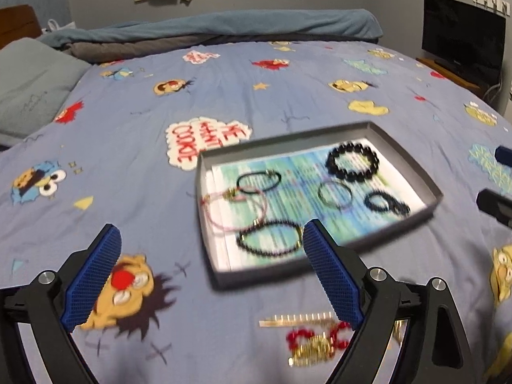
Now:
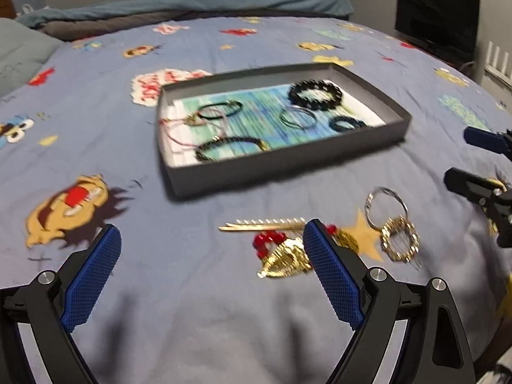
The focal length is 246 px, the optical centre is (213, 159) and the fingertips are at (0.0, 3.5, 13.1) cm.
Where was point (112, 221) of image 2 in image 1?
[161, 314]
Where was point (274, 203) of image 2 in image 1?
[307, 298]
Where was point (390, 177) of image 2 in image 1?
[413, 264]
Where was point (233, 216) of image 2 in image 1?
[271, 311]
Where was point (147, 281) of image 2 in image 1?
[196, 368]
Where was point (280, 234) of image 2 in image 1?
[310, 331]
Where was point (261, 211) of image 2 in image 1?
[296, 305]
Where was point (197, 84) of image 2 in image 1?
[237, 150]
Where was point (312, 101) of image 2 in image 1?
[349, 172]
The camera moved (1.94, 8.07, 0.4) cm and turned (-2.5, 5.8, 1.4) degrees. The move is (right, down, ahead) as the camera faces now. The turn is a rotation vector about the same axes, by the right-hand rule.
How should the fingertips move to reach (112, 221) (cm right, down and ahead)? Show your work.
Match in image 1: (161, 314)
Lens distortion: too large to triangulate
Estimated depth ~ 18.1 cm
Right of the camera ~ -8.1 cm
Down from the camera ~ 5.0 cm
Offset = (right, down, depth) - fingertips = (-8.1, 5.0, 18.1) - (0.0, 3.5, 13.1) = (-8.1, 1.5, 5.0) cm
Is that point where the fingertips would close? no
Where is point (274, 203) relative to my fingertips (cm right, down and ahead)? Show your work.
Match in image 1: (307, 298)
Lens distortion: too large to triangulate
Estimated depth ~ 19.6 cm
Right of the camera ~ 5.1 cm
Down from the camera ~ 3.7 cm
Offset = (right, down, depth) - fingertips = (5.1, 3.7, 19.6) - (0.0, 3.5, 13.1) = (5.1, 0.2, 6.5) cm
Is that point where the fingertips would close? no
